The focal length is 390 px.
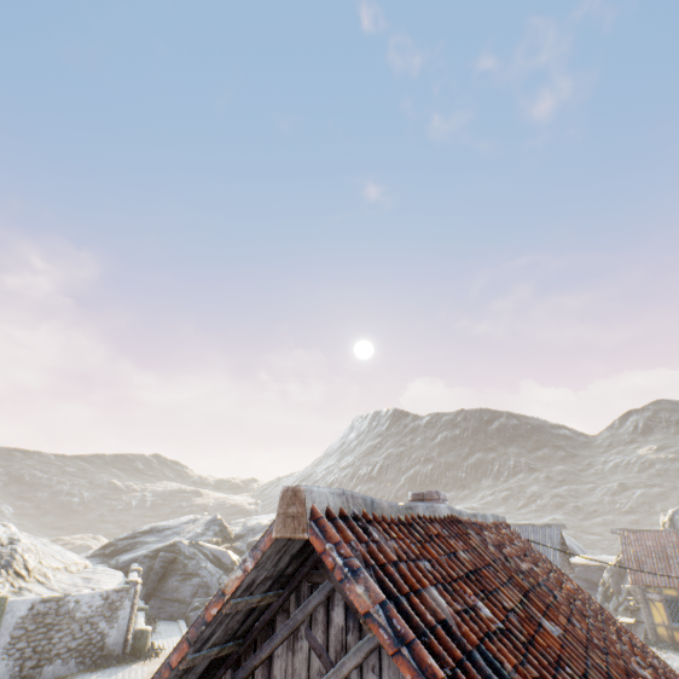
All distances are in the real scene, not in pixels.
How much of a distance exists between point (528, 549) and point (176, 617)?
89.3 feet

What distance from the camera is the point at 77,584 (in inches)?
901

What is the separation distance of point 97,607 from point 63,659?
77.5 inches

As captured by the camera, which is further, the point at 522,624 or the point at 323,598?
the point at 522,624

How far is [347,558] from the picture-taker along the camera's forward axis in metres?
2.32

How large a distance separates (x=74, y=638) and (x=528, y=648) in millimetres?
21648

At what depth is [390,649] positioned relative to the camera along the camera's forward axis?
6.53 ft

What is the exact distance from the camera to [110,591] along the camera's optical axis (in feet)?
59.6

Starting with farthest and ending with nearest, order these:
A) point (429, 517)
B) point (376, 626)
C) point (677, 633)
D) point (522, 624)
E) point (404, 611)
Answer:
point (677, 633) > point (429, 517) > point (522, 624) > point (404, 611) > point (376, 626)

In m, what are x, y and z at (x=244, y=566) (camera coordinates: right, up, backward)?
(-0.65, -1.58, -2.61)

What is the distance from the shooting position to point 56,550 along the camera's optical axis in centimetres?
2927

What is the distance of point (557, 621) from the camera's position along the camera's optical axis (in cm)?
413

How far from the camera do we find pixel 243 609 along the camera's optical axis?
9.23ft

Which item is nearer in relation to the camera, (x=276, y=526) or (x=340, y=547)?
(x=340, y=547)

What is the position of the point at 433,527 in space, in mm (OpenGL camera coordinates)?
(1020, -2106, -4214)

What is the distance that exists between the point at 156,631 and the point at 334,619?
90.4 ft

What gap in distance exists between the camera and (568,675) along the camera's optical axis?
310cm

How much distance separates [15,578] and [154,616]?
9.03 meters

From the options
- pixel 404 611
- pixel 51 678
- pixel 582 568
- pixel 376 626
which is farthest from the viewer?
pixel 582 568

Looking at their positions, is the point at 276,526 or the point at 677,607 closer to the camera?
the point at 276,526

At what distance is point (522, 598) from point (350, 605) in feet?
7.82

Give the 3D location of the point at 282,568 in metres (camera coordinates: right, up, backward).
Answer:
(-0.43, -1.75, -2.87)

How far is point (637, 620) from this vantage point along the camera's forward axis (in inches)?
913
